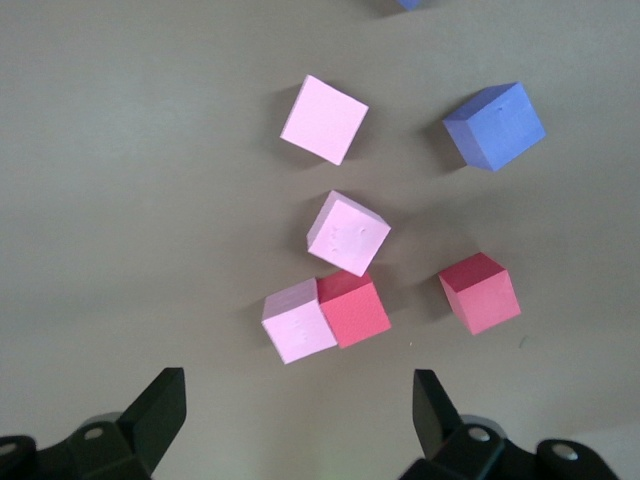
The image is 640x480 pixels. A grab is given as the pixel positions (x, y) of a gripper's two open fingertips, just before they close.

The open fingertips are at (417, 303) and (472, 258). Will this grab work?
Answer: No

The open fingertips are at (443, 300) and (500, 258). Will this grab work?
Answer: Yes

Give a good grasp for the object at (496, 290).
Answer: [[459, 324], [505, 264]]

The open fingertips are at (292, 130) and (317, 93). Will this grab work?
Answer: No

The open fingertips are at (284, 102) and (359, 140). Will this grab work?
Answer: Yes

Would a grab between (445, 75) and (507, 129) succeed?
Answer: No

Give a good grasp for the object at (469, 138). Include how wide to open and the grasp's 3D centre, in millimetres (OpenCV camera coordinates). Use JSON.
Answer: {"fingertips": [[467, 92], [495, 173]], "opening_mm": 89, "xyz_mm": [163, -113, 395]}

